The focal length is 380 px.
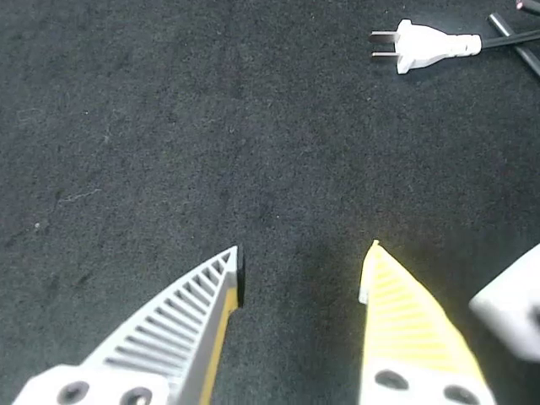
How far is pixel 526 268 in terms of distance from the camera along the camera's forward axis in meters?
0.139

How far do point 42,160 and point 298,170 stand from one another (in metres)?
0.126

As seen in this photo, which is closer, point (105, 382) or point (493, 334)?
point (105, 382)

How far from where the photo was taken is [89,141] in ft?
0.629

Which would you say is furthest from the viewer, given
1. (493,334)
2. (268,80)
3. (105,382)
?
(268,80)

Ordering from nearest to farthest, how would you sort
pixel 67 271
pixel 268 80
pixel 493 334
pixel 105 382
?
1. pixel 105 382
2. pixel 493 334
3. pixel 67 271
4. pixel 268 80

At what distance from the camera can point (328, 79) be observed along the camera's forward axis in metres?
0.192

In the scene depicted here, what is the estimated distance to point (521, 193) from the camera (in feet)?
0.557

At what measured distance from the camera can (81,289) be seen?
171 mm

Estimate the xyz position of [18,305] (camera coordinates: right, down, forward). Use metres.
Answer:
(-0.107, 0.048, 0.171)

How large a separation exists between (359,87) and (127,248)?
0.441 ft

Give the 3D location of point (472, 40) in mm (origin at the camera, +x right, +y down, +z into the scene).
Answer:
(101, -75, 185)

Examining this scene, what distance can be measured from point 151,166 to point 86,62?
0.238 ft

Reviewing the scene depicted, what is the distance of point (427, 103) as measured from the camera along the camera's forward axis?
18.5 centimetres

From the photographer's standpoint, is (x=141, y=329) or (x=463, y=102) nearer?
(x=141, y=329)

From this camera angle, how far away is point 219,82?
0.196 m

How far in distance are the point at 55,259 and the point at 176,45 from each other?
123mm

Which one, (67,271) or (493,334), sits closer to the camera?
(493,334)

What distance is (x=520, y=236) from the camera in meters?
0.164

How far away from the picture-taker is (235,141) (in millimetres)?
186

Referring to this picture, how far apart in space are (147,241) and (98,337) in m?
0.044

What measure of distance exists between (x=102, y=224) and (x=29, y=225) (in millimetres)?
35

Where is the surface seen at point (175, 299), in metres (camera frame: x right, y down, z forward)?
(-0.022, 0.027, 0.100)
